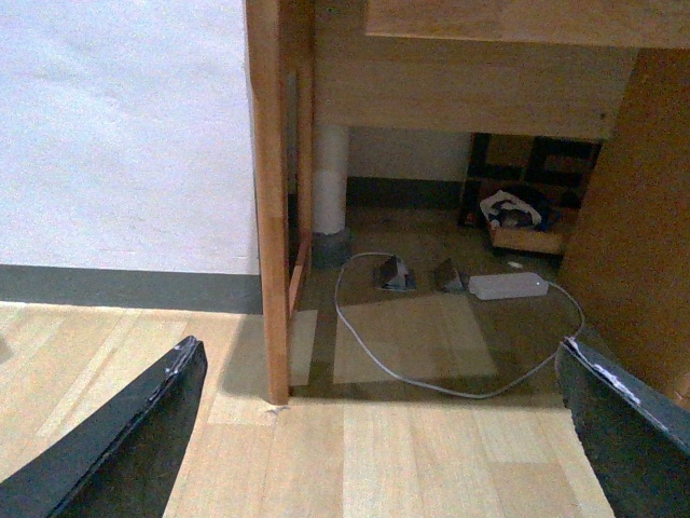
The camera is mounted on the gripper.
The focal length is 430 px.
pixel (306, 385)-pixel (355, 454) closer to camera: pixel (355, 454)
pixel (513, 442) z distance from camera: 700mm
straight-line distance pixel (86, 49) to pixel (306, 385): 703mm
sensor-to-pixel (440, 272) distance: 1107mm
depth diff pixel (102, 358) - pixel (86, 49): 115mm
pixel (87, 356) camera range: 849mm
distance between pixel (102, 358) and pixel (440, 272): 788mm
distance from pixel (87, 356) to pixel (355, 454): 568mm
